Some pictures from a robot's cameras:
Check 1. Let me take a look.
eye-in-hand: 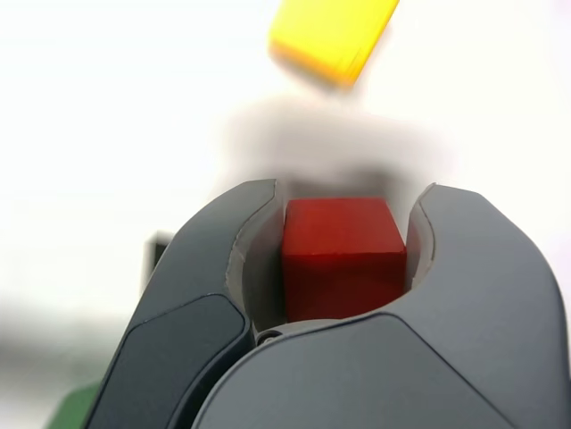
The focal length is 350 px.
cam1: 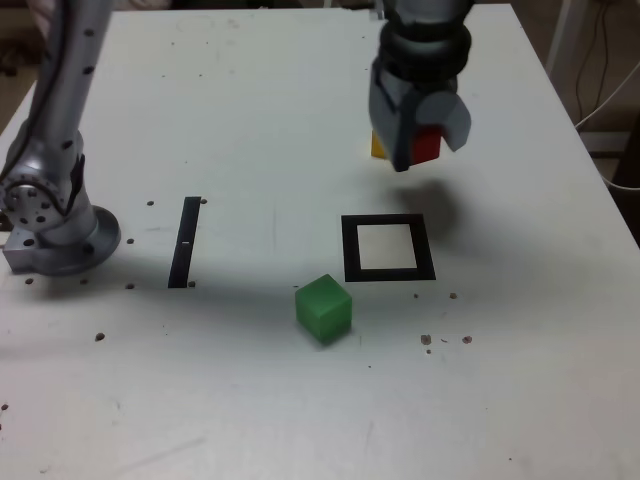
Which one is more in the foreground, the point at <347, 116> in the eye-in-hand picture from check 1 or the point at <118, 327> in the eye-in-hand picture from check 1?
The point at <347, 116> in the eye-in-hand picture from check 1
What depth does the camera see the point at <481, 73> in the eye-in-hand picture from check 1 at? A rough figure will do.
7 inches
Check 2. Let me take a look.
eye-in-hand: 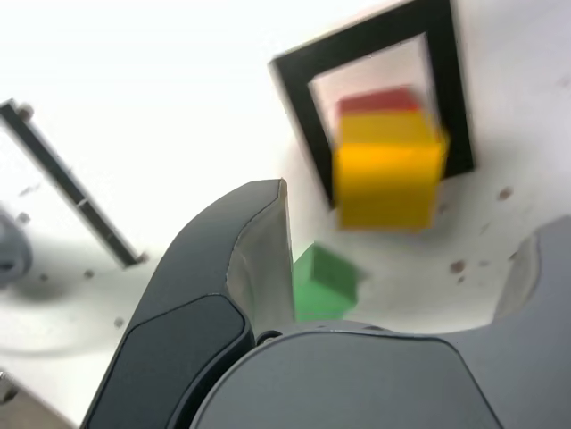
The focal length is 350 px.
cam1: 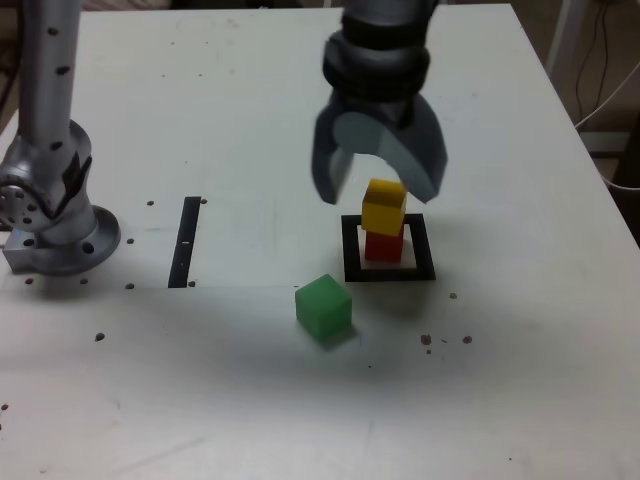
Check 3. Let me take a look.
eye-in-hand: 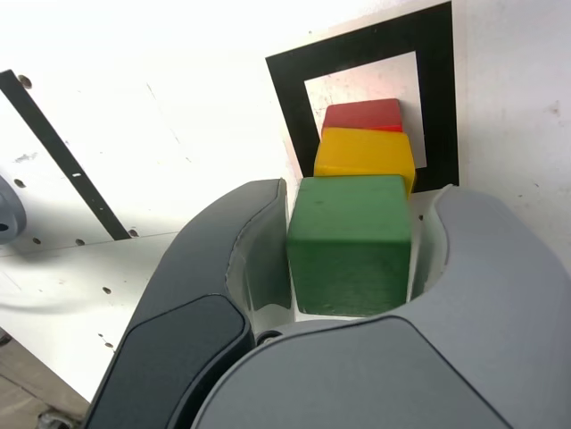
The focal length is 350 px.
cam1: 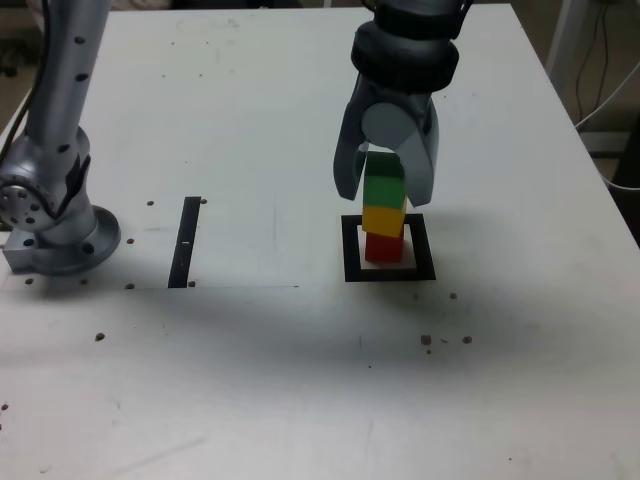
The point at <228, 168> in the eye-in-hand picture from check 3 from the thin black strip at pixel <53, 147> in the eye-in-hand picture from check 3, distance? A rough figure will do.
6 inches
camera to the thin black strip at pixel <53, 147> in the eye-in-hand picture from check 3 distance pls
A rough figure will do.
10 inches
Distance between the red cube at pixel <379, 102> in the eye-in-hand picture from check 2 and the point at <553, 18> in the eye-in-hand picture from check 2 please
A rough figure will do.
4 inches
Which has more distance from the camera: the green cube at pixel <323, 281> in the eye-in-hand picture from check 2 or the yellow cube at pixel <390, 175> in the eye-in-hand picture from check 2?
The green cube
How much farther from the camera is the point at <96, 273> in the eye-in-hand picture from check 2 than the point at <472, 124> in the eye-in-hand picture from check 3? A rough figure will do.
5 inches
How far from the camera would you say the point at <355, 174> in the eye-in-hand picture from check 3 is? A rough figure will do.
6 inches
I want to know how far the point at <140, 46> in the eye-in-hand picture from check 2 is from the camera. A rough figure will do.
8 inches
